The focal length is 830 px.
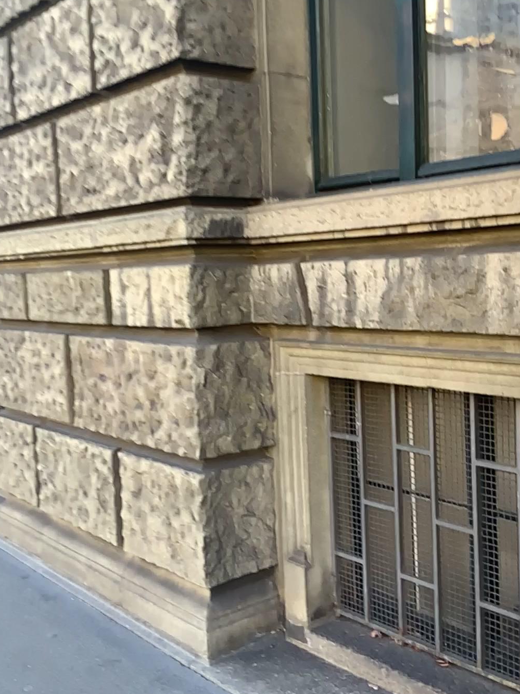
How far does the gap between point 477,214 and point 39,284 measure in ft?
8.62

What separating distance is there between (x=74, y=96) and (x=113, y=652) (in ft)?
7.89

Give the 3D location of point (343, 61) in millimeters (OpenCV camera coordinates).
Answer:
(385, -1305, 3753)

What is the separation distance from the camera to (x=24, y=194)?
14.0ft

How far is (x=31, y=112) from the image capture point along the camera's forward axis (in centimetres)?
411

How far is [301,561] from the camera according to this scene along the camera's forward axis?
3430mm

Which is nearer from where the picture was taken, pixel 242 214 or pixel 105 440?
pixel 242 214

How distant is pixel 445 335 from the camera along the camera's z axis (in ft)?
8.62

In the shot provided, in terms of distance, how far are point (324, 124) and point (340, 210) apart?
1.01 m

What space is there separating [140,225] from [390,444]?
1.35 m

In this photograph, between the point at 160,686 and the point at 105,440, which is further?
the point at 105,440

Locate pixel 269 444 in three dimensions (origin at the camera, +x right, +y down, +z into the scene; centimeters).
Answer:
(4, 40, 339)

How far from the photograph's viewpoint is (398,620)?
3.15 meters

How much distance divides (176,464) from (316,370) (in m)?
0.73

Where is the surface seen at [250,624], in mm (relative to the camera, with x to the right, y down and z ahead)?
(-39, 1137, 3431)

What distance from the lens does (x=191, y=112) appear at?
3180 millimetres

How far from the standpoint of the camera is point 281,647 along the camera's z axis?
3.32m

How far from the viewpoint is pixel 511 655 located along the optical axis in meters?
2.75

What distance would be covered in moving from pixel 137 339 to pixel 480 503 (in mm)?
1559

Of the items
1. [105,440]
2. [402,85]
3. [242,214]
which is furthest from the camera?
[105,440]

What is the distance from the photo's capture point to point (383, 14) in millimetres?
3693

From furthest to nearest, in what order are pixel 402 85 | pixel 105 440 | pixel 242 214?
pixel 105 440
pixel 242 214
pixel 402 85
